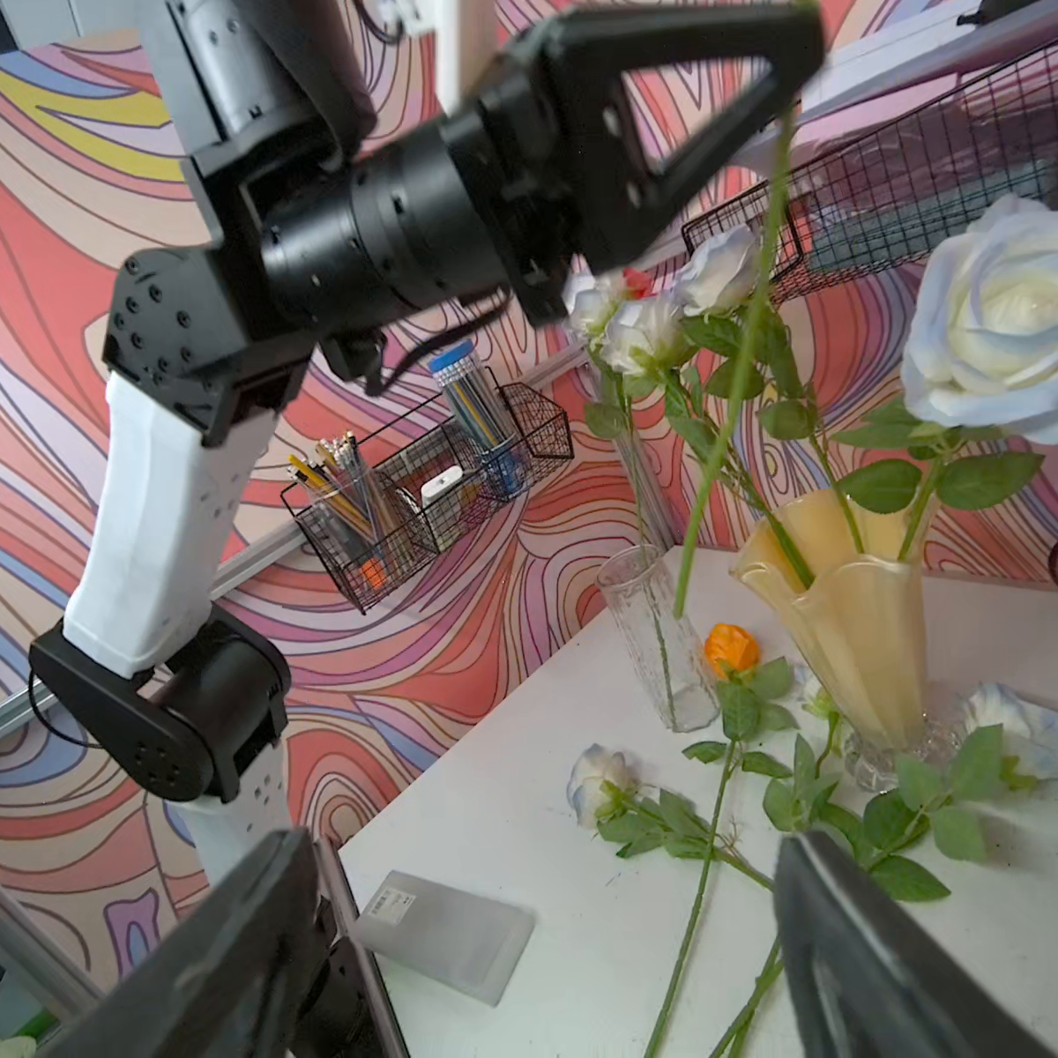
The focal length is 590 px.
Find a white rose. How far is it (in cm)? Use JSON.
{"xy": [1029, 306], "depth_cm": 21.9}
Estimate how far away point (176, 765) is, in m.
0.374
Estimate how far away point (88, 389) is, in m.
0.671
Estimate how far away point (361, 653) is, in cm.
85.8
